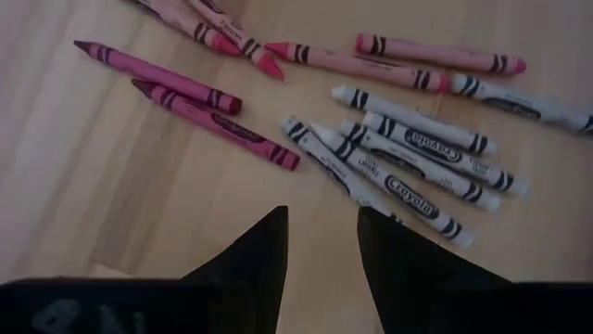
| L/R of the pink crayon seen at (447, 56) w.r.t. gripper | Right. |
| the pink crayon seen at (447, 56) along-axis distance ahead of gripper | 6 centimetres. |
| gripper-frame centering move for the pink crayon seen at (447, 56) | Right 6 centimetres and up 6 centimetres. |
